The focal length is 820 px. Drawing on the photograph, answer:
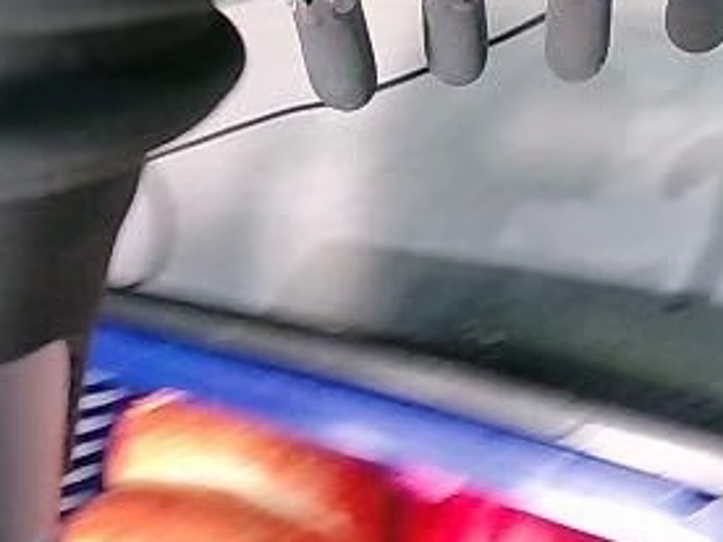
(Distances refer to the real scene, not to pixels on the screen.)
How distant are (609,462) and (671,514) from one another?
2.1 cm

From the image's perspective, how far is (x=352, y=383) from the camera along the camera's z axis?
0.270 m

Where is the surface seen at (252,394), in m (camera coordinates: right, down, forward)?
(-0.035, 0.041, 0.285)

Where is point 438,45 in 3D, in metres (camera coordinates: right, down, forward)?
(0.018, -0.053, 0.192)

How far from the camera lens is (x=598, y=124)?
0.499m

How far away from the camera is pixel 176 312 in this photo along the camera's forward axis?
34.7cm

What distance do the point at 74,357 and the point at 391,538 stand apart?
1.044ft

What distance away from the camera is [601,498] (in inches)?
8.51

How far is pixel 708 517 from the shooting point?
200 millimetres

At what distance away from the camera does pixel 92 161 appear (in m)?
0.060

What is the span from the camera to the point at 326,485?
369 mm

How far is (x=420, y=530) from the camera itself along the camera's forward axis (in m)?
0.378

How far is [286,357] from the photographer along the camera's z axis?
292 millimetres

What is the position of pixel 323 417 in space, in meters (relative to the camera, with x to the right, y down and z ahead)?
(-0.011, 0.046, 0.268)
